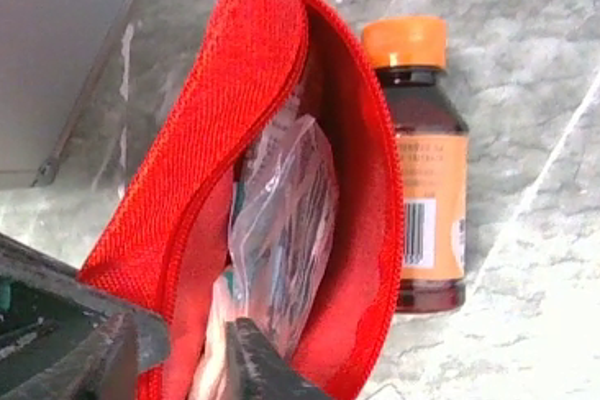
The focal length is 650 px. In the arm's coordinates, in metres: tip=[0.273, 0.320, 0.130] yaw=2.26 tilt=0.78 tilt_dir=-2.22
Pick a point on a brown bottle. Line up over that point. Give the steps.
Brown bottle: at (427, 174)
Where the gripper would land: (223, 294)
Gap right in the image ≈ 0.059 m
Gap up in the image ≈ 0.034 m
Image right, in the arm's axes = (cos(yaw), sin(yaw)) = (cos(2.26), sin(2.26)) = (-0.636, 0.772)
Image up, in the arm's axes = (-sin(yaw), cos(yaw)) = (-0.772, -0.636)
Move = gap right × image right + gap up × image up = 0.059 × (-0.636, 0.772) + 0.034 × (-0.772, -0.636) = (-0.064, 0.024) m
Goal = tip + move = (0.273, 0.320) + (-0.064, 0.024) = (0.209, 0.344) m
Length of the move = √((-0.064)² + 0.024²) = 0.068 m
Lined up to begin with (within 0.02 m)? 0.068 ≥ 0.02, so no
